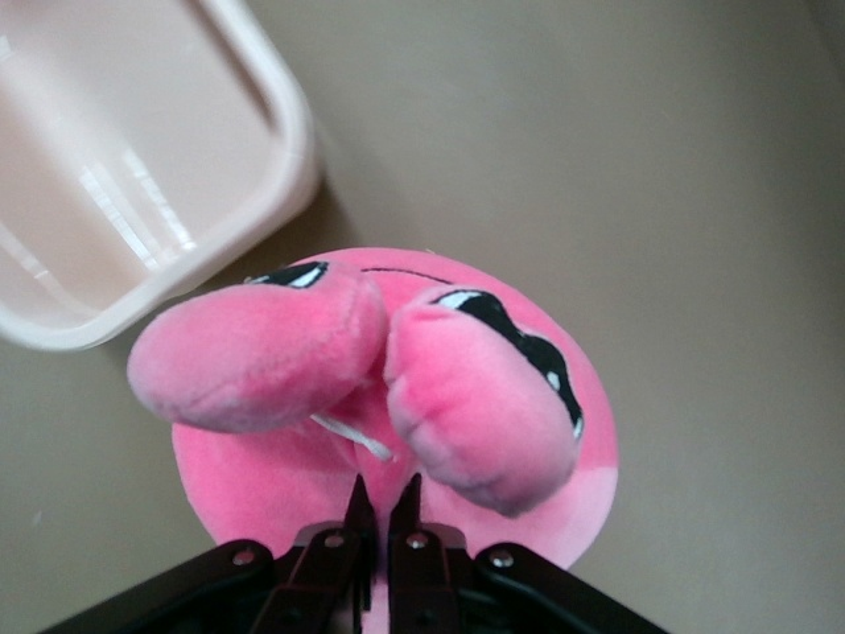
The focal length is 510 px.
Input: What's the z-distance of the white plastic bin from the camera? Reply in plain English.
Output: The depth is 428 millimetres.
